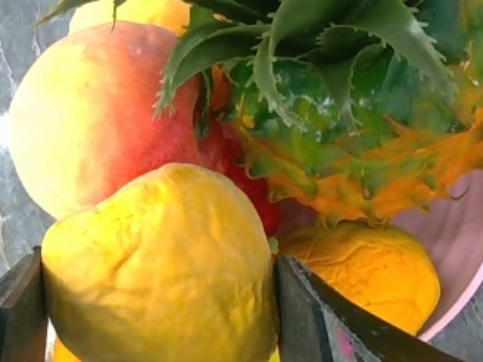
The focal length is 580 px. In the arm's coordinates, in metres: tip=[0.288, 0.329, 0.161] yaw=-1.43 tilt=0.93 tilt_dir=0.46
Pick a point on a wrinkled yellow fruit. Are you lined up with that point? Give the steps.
Wrinkled yellow fruit: at (159, 287)
Spot straight below the gripper: (165, 272)
Gap right in the picture: about 0.008 m
Gap up in the picture: about 0.001 m
Picture right, in the arm's axes = (cos(yaw), sin(yaw)) = (cos(-1.43), sin(-1.43)) = (0.140, -0.990)
Picture up, in the arm's axes = (-sin(yaw), cos(yaw)) = (0.990, 0.140)
Move = gap right * picture right + gap up * picture up = 0.008 * (0.140, -0.990) + 0.001 * (0.990, 0.140) = (0.002, -0.008) m
Goal = tip + move = (0.288, 0.329) + (0.002, -0.008) = (0.290, 0.321) m
Length of the move = sqrt(0.002^2 + (-0.008)^2) = 0.008 m
Lined up (within 0.02 m)? 0.008 < 0.02, so yes
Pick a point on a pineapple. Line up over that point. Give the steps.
Pineapple: at (352, 61)
Spot straight below the gripper: (165, 272)
Gap right in the picture: about 0.045 m
Gap up in the picture: about 0.054 m
Picture right, in the arm's axes = (cos(yaw), sin(yaw)) = (cos(-1.43), sin(-1.43)) = (0.140, -0.990)
Picture up, in the arm's axes = (-sin(yaw), cos(yaw)) = (0.990, 0.140)
Move = gap right * picture right + gap up * picture up = 0.045 * (0.140, -0.990) + 0.054 * (0.990, 0.140) = (0.060, -0.037) m
Goal = tip + move = (0.288, 0.329) + (0.060, -0.037) = (0.348, 0.292) m
Length of the move = sqrt(0.060^2 + (-0.037)^2) = 0.070 m
Already lined up (within 0.02 m)? 0.070 >= 0.02, so no
